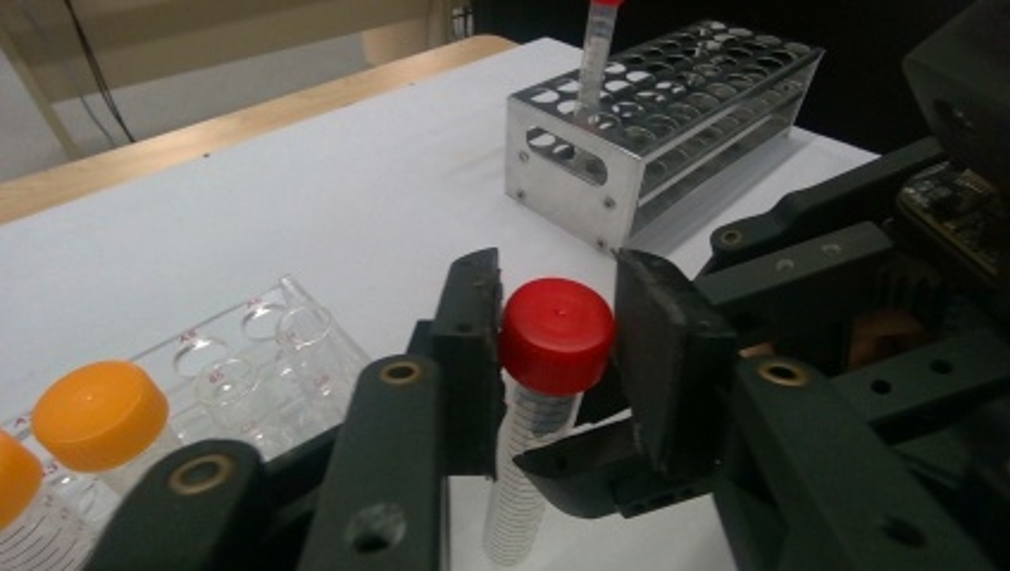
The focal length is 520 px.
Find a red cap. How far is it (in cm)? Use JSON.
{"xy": [556, 339], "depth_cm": 9.1}
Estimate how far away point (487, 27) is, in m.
1.47
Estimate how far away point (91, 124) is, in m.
1.28
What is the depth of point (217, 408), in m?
0.16
